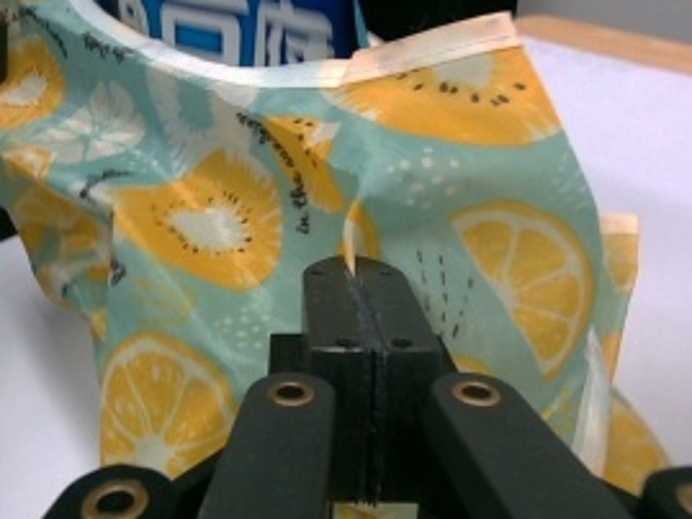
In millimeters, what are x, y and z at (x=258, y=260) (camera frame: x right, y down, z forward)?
(-21, 0, 131)

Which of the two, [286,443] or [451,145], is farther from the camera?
[451,145]

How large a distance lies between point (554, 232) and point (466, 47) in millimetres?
46

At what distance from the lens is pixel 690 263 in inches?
11.02

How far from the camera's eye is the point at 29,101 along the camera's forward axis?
19.5 centimetres

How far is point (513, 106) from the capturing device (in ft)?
0.398

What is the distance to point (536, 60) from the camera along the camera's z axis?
0.466 m

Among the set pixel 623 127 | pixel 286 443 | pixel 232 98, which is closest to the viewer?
pixel 286 443

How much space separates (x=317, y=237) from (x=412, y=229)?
24 mm

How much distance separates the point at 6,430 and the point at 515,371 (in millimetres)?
223

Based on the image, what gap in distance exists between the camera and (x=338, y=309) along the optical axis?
0.092 metres

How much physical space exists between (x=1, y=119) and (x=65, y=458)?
138 mm

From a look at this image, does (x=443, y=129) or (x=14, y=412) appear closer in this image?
(x=443, y=129)

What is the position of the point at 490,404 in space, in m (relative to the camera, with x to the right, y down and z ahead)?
(0.017, 0.018, 0.069)

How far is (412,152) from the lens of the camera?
4.65 inches

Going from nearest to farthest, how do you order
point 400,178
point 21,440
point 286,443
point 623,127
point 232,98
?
point 286,443 → point 400,178 → point 232,98 → point 21,440 → point 623,127

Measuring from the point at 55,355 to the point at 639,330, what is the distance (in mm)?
271

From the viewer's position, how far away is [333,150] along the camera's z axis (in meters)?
0.124

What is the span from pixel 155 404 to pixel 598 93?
1.266ft

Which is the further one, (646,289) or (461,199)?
(646,289)

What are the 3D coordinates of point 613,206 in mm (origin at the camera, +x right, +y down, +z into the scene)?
(145, -29, 318)

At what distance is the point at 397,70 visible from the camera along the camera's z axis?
5.28 inches

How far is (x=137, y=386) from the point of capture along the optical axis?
0.148 metres
